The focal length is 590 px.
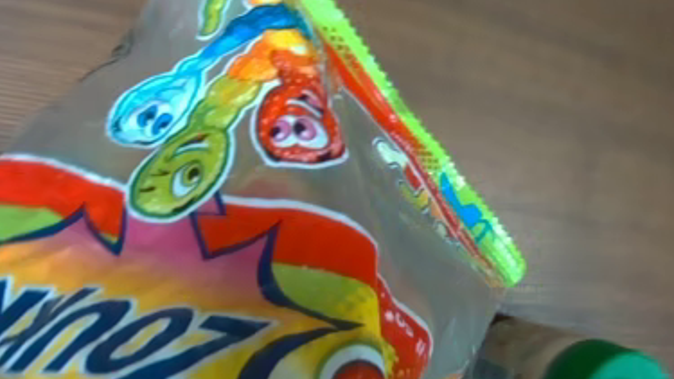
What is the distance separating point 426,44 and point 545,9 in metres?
0.085

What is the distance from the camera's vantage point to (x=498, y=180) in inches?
12.47

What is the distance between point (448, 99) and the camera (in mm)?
305

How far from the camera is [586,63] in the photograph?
0.344m

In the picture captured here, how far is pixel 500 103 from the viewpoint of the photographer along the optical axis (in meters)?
0.318

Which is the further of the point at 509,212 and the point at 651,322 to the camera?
the point at 651,322

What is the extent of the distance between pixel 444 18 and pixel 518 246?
0.131 metres

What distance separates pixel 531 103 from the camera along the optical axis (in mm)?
327

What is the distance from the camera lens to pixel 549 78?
33.2cm

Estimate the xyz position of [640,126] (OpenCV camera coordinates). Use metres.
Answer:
(0.193, -0.040, 0.361)

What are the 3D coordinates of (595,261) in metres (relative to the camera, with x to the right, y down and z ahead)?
(0.157, 0.044, 0.344)

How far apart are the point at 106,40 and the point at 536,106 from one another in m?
0.224

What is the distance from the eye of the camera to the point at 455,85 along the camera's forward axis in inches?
12.11

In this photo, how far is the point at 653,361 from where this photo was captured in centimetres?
24.3

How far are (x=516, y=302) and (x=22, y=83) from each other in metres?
0.260

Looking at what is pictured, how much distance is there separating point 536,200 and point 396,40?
0.397ft

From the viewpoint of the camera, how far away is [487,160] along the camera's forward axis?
31.5 centimetres

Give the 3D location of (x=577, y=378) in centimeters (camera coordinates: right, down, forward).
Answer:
(10.1, 7.9, 23.5)
